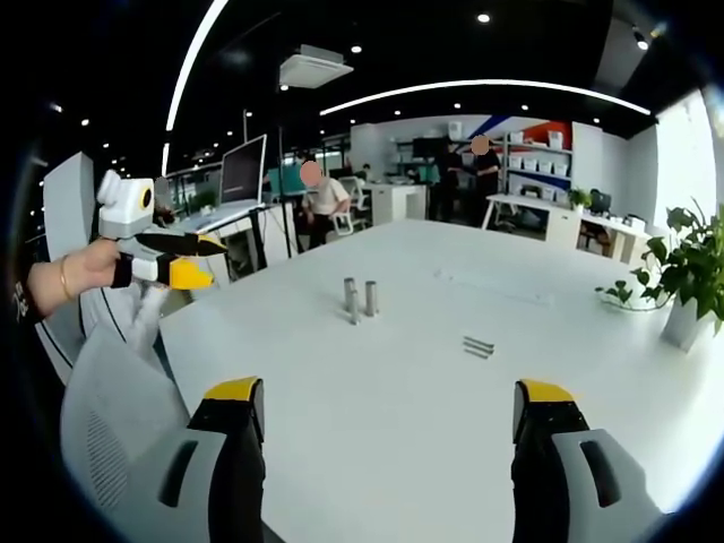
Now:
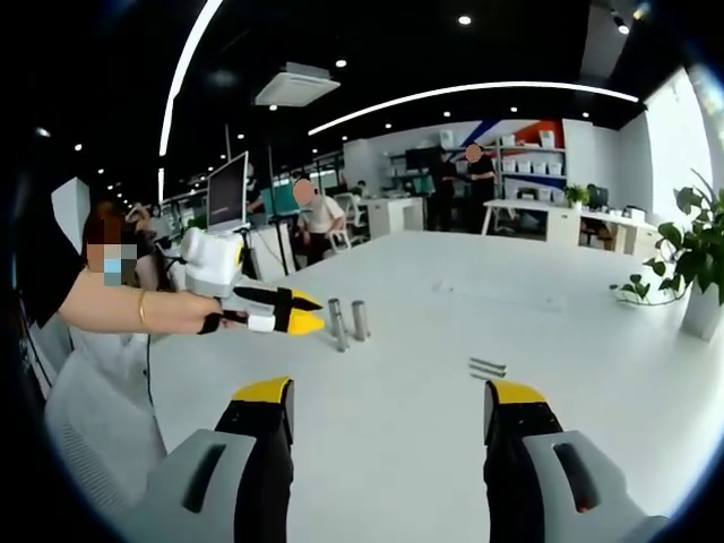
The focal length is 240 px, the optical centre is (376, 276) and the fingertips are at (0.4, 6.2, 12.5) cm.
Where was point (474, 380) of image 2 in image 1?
[467, 354]
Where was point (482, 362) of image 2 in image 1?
[474, 340]
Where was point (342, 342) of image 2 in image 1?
[355, 316]
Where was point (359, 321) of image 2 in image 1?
[370, 299]
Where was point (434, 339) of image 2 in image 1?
[435, 320]
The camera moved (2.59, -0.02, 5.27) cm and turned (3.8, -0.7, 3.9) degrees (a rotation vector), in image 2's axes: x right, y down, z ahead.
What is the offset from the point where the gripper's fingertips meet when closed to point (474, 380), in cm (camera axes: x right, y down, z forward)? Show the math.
In image 1: (467, 354)
Lens distortion: too large to triangulate
Estimated depth ~ 26.8 cm
Right of the camera ~ 12.6 cm
Down from the camera ~ 13.3 cm
Offset = (right, down, depth) - fingertips = (12.6, 13.3, 26.8) - (0.4, 6.2, 12.5) = (12.2, 7.1, 14.3) cm
Between the fingers? no
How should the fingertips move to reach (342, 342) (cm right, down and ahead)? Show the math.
In image 1: (355, 316)
Lens distortion: too large to triangulate
Estimated depth ~ 36.1 cm
Right of the camera ~ -5.3 cm
Down from the camera ~ 10.3 cm
Offset = (right, down, depth) - fingertips = (-5.3, 10.3, 36.1) - (0.4, 6.2, 12.5) = (-5.7, 4.1, 23.6) cm
Between the fingers? no
